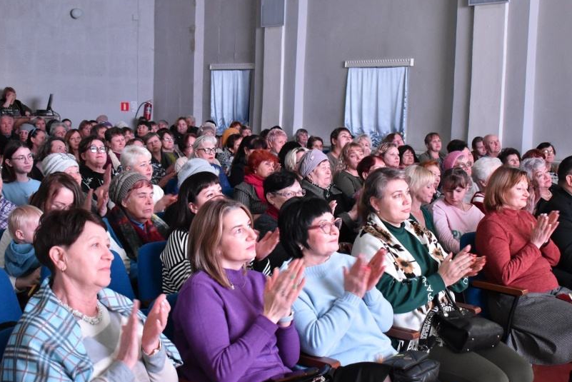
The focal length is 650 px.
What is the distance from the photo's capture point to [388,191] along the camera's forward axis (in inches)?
125

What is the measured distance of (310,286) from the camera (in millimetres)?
2613

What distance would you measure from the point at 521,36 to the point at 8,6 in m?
9.93

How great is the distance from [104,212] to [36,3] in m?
10.7

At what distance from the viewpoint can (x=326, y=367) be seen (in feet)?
7.50

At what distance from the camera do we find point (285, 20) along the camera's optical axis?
477 inches

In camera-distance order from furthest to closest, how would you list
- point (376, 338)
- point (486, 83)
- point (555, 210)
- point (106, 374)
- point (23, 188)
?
point (486, 83) → point (23, 188) → point (555, 210) → point (376, 338) → point (106, 374)

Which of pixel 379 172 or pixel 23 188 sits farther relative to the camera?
pixel 23 188

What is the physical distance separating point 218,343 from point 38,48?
42.6 feet

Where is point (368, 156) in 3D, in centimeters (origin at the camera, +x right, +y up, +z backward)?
(66, 28, -526)

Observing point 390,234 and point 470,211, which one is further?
point 470,211

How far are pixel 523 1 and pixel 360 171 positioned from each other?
515cm

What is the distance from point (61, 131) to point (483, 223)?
7.15 m

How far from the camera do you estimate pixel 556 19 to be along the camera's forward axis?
8.85 metres

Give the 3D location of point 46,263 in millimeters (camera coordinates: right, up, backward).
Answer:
(-711, -216, -1937)

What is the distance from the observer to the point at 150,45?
595 inches

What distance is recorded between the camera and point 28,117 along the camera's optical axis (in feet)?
39.8

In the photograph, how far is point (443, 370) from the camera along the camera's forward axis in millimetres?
2802

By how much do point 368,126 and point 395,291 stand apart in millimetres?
8557

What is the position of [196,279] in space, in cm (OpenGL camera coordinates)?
(-31, -30, -224)

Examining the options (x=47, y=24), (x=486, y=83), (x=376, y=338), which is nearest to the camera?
(x=376, y=338)

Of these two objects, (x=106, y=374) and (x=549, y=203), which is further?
(x=549, y=203)

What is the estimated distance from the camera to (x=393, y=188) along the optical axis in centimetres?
317
